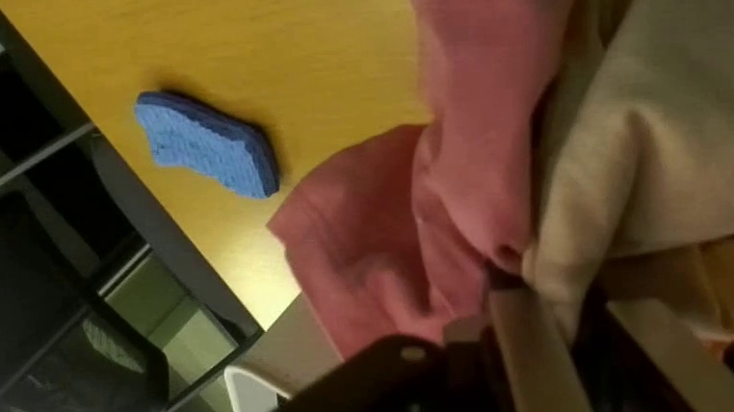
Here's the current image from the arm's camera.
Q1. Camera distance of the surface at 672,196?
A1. 5.2 inches.

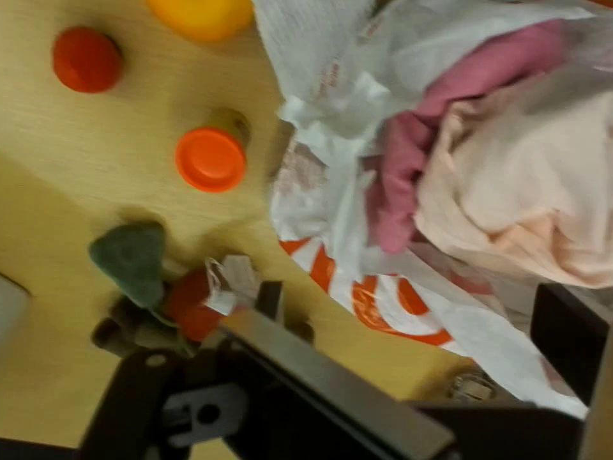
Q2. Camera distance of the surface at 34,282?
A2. 20.4 inches.

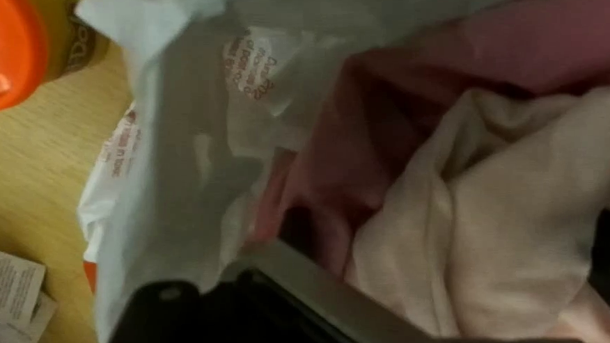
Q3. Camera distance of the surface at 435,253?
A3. 5.4 inches.

